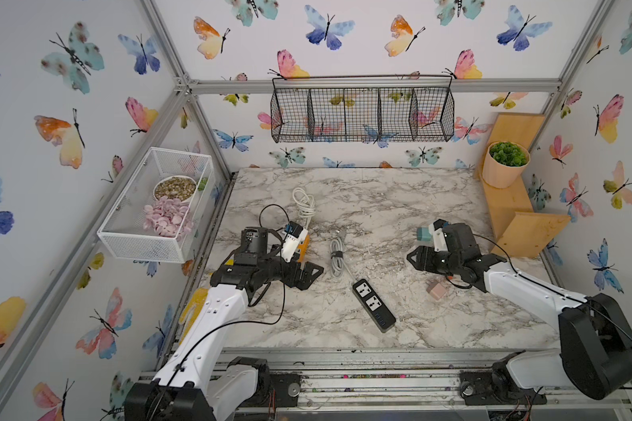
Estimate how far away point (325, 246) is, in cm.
102.0
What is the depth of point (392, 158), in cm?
124.6
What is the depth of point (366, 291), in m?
0.892
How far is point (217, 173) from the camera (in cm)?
120.1
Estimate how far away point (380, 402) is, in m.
0.742
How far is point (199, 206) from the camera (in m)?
0.721
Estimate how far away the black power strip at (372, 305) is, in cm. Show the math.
Actual size ≈ 16.9 cm
Opposite edges: (353, 282), (392, 328)
Size in the image = √((392 - 353)² + (328 - 282)²) = 60 px
Focal length ≈ 300 px
Depth = focal length · actual size / size in the image = 300 · 16.9 / 60 = 84.5 cm
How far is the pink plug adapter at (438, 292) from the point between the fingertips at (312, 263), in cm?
38.7
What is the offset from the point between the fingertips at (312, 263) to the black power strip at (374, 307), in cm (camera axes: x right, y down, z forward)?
16.9, 13.5, 5.1
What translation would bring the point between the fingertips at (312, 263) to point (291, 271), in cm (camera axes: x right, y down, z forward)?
-3.7, -0.1, -9.9
